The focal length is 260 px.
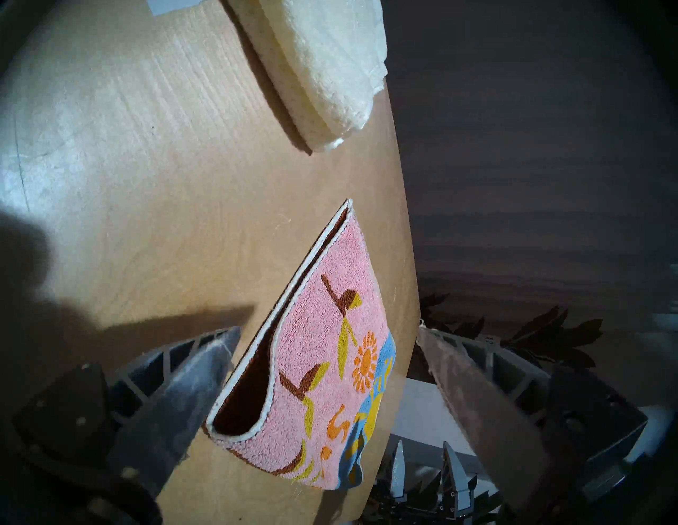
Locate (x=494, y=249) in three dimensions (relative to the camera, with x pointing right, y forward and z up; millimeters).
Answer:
(728, 1116, 52)

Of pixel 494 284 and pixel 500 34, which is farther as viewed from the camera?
pixel 494 284

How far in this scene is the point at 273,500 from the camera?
220 millimetres

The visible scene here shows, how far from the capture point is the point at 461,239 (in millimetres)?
1147

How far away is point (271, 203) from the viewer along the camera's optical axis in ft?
0.650

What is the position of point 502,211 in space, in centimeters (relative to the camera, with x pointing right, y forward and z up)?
(68.2, 98.7, 20.1)

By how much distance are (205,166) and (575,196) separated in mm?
1199

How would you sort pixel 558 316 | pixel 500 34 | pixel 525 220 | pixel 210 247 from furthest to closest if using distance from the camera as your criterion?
1. pixel 558 316
2. pixel 525 220
3. pixel 500 34
4. pixel 210 247

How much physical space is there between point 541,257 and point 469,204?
0.425 m

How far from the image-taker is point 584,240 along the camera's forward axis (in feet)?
2.958

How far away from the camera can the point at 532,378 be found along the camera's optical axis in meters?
0.061

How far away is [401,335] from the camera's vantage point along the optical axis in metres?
0.625

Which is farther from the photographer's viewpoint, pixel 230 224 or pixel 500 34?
pixel 500 34

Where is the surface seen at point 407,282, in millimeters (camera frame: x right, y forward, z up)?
(183, 633, -54)

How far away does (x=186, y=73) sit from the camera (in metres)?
0.126

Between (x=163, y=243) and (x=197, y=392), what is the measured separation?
0.086 meters

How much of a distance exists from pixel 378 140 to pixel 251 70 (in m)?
0.262

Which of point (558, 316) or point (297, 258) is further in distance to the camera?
point (558, 316)

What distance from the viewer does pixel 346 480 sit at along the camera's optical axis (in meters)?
0.344

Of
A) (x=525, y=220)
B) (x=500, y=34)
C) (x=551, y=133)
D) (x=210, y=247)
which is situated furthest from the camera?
(x=525, y=220)

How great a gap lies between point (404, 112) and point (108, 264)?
3.356 ft

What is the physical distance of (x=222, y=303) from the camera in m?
0.165

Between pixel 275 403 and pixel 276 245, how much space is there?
119mm
